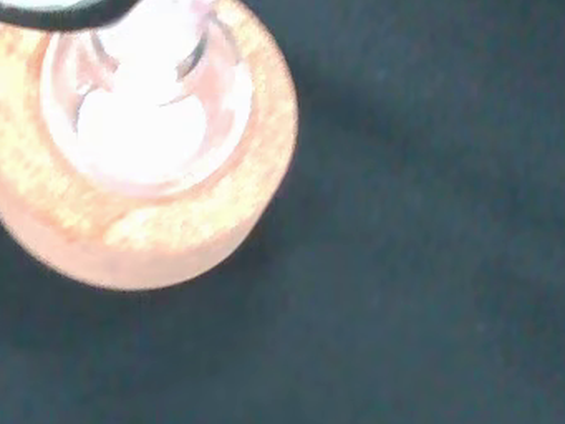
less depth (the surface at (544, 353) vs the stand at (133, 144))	the stand at (133, 144)
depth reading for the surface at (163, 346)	259 mm
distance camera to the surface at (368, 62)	307 mm
